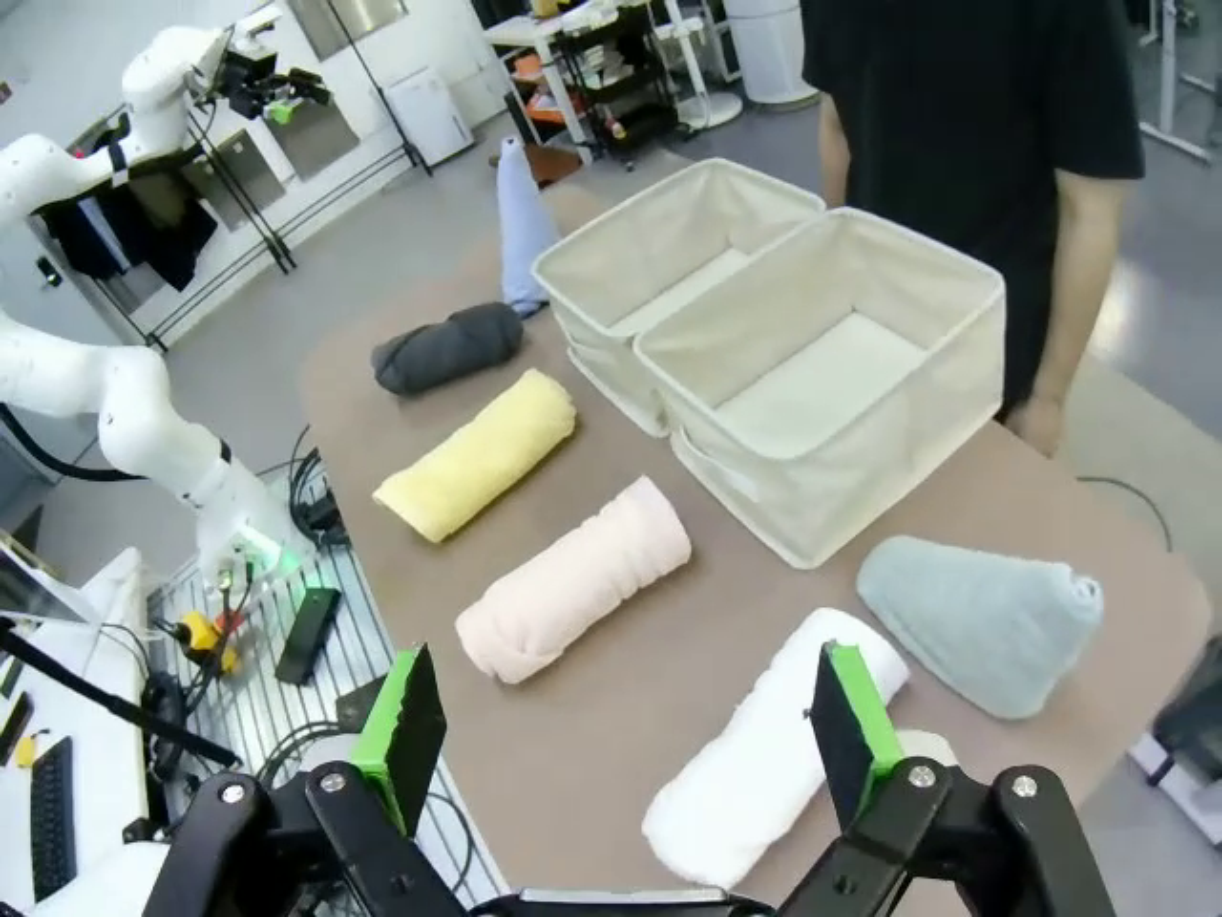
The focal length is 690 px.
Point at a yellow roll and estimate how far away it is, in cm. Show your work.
Pixel: (480, 453)
Endpoints: (403, 520), (567, 394)
Apparent size = √((567 - 403)² + (520 - 394)²) = 207 px
Actual size ≈ 21.8 cm
Depth = focal length · actual size / apparent size = 690 · 21.8 / 207 = 72.7 cm
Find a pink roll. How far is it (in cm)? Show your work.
Pixel: (575, 579)
Endpoints: (472, 659), (674, 511)
Apparent size = √((674 - 472)² + (659 - 511)²) = 250 px
Actual size ≈ 21.0 cm
Depth = focal length · actual size / apparent size = 690 · 21.0 / 250 = 58.0 cm
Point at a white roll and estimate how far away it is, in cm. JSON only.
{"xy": [764, 770], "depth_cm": 41.8}
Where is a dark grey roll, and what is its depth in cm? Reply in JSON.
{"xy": [449, 344], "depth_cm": 86.9}
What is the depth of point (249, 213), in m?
3.69
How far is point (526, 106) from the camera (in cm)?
330.6
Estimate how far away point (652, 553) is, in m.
0.57
